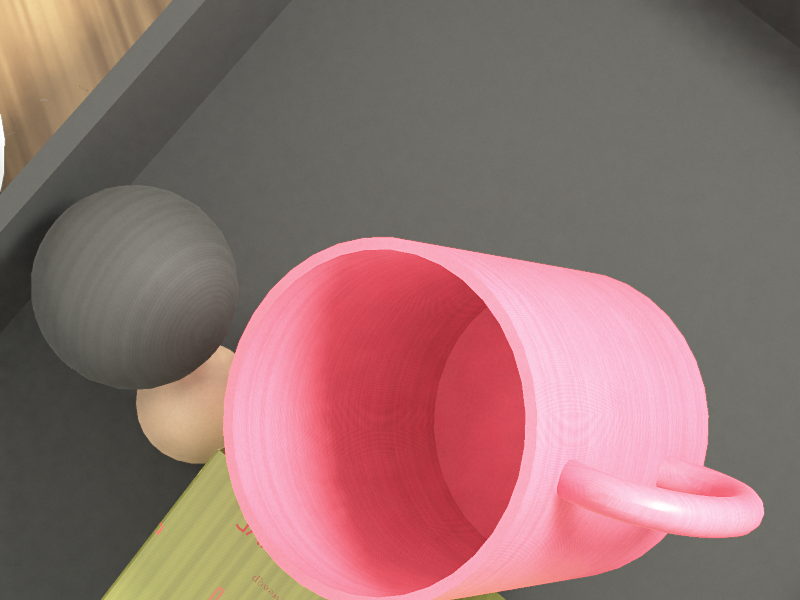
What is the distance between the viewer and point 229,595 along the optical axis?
489 mm

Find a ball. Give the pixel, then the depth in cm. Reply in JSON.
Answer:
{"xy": [134, 287], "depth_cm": 49.7}

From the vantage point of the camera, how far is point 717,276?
58.7cm

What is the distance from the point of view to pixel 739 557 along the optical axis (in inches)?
22.45

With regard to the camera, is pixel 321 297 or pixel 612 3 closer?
pixel 321 297

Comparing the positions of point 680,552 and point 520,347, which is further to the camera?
point 680,552

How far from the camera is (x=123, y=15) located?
607 mm

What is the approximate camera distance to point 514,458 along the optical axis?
1.687 ft

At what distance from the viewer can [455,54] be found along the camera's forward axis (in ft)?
1.973

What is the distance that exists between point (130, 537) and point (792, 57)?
281 mm

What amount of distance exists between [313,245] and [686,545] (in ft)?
0.529

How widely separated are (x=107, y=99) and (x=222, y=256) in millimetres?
60

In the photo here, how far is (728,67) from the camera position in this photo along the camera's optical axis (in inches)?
23.62

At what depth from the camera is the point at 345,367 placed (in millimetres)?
483

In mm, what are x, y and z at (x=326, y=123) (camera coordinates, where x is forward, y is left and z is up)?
(597, 26, 61)

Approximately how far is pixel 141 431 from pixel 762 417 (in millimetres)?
209

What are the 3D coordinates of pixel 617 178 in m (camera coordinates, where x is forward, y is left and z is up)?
(0.593, -0.075, 0.042)
